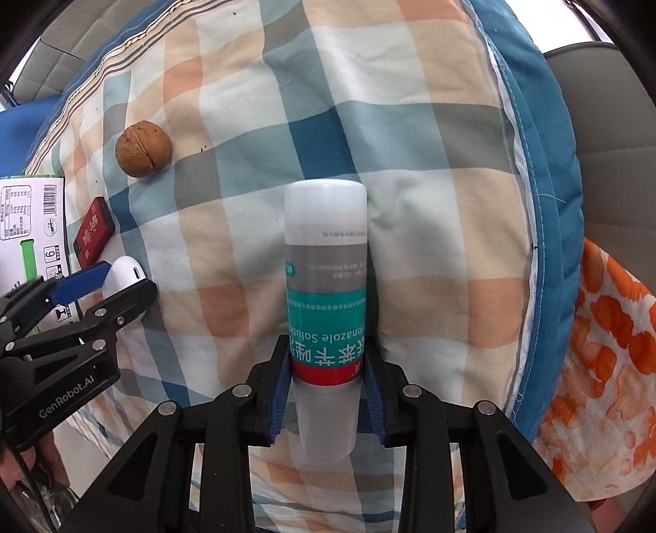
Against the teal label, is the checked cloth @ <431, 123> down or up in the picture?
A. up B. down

A

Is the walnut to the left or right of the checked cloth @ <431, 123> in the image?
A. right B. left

B

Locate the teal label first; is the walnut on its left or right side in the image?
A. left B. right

A

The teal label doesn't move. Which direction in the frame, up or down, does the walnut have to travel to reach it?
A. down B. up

A

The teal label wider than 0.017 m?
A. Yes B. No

A

